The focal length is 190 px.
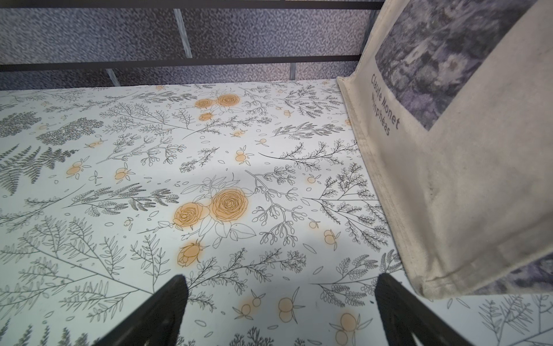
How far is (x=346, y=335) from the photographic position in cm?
13.8

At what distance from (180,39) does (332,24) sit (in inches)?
11.64

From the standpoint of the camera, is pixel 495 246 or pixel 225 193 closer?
pixel 495 246

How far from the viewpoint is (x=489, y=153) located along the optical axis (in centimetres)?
12.8

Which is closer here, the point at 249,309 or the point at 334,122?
the point at 249,309

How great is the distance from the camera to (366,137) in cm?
27.1

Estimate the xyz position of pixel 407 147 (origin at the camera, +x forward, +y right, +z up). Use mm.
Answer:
(195, 129, 25)

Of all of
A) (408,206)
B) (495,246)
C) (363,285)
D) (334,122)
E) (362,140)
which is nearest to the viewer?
(495,246)

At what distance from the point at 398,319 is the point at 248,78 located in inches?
17.15

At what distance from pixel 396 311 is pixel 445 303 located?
0.110 metres

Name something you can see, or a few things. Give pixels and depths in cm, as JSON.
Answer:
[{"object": "cream canvas tote bag", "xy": [448, 195], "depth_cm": 15.4}]

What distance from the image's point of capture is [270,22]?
368 mm

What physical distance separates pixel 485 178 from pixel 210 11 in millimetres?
434

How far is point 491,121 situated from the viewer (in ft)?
0.426

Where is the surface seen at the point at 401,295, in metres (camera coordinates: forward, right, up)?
(0.081, 0.051, -0.047)

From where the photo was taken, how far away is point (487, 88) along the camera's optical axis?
135mm

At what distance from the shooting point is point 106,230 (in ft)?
0.600

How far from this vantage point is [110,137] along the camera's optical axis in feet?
0.880
